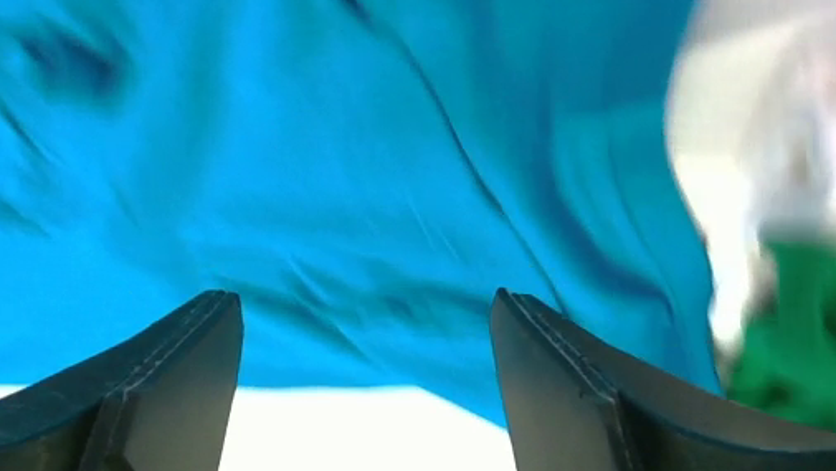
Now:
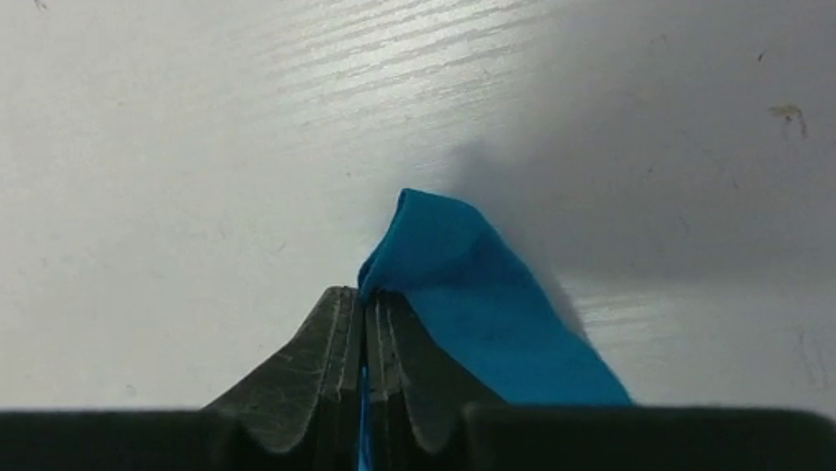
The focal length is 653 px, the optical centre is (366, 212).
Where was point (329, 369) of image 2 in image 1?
on the gripper
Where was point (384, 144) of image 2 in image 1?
out of view
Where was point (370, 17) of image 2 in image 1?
out of view
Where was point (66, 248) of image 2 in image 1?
out of view
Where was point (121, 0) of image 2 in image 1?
out of view
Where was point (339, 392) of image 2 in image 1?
on the gripper
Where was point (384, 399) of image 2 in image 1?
on the gripper
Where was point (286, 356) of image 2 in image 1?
on the gripper
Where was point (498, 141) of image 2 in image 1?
out of view
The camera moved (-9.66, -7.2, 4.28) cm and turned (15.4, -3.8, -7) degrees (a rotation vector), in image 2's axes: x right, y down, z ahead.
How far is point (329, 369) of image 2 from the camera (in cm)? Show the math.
In image 1: it moves with the camera, so can't triangulate
Depth: about 9.4 cm
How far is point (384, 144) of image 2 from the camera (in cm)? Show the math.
In image 1: out of view, so can't triangulate
Depth: about 15.3 cm
